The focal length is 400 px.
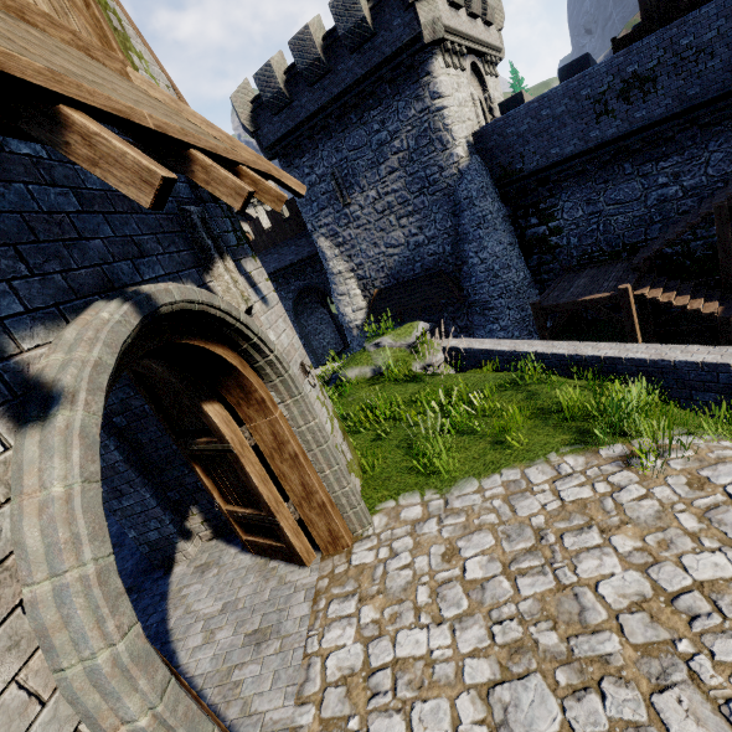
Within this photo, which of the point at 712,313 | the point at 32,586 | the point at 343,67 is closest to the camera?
the point at 32,586

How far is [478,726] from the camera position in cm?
307

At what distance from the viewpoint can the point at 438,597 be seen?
4.21 meters

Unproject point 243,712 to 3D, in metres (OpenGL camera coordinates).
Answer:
(-1.21, -3.45, -3.94)

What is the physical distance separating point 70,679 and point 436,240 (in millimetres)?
20048

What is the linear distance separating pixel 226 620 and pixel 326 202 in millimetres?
20560

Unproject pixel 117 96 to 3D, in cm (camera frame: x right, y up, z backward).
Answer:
(-168, 183, -275)

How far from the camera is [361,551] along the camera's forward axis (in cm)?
527

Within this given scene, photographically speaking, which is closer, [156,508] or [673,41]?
[156,508]

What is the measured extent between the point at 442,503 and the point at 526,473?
1.21 metres

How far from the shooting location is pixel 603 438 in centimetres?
512

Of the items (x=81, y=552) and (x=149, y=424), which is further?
(x=149, y=424)

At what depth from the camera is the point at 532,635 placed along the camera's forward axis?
3491mm

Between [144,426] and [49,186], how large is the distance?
433 cm

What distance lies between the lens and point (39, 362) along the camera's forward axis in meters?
2.14

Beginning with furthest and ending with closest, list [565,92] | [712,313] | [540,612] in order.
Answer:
[565,92], [712,313], [540,612]

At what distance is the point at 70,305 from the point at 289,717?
13.2ft

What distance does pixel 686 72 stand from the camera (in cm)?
1291

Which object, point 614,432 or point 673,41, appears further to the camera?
point 673,41

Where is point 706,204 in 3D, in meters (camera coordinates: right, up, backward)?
(11.13, 5.28, -12.77)

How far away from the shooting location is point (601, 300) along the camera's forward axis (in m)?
13.4

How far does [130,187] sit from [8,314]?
3.04ft

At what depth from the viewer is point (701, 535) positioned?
144 inches
